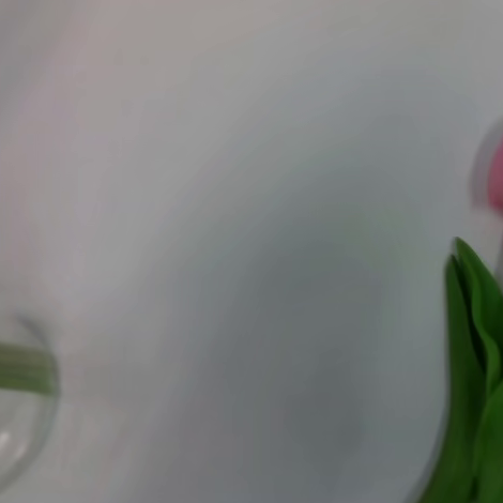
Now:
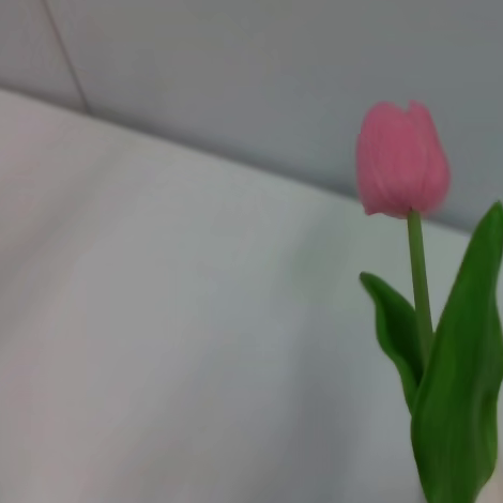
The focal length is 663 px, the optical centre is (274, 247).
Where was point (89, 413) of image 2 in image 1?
[131, 179]
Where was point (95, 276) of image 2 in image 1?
[116, 17]
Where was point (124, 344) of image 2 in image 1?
[162, 96]
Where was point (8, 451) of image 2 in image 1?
[43, 225]
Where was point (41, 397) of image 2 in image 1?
[72, 164]
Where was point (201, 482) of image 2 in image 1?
[271, 248]
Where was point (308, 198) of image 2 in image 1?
out of view
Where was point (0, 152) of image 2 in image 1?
out of view
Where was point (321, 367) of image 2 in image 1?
[408, 108]
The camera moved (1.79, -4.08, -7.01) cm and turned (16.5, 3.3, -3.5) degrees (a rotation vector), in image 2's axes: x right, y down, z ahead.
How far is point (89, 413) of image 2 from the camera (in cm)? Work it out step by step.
Match in image 1: (131, 179)
Lens distortion: small
With the camera's turn undone = (131, 179) rotated by (-16.5, -3.3, 3.5) degrees = (87, 362)
Parallax in y = 362 - 413 = -51 px
Pixels from centre = 362 - 247 = 115 px
Depth = (focal length × move down - pixels from centre × move ahead) / parallax = (663 × (-4.08) - 115 × (-7.01)) / (-51) = (-2705.04 - (-806.15)) / (-51) = -1898.89 / (-51) = 37.2 cm
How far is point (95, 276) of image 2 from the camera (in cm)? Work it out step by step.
Match in image 1: (116, 17)
Lens distortion: small
With the camera's turn undone = (116, 17) rotated by (-16.5, -3.3, 3.5) degrees = (93, 205)
Parallax in y = 205 - 276 = -71 px
Pixels from centre = 205 - 247 = -42 px
Depth = (focal length × move down - pixels from centre × move ahead) / parallax = (663 × (-4.08) - (-42) × (-7.01)) / (-71) = (-2705.04 - 294.42) / (-71) = -2999.46 / (-71) = 42.2 cm
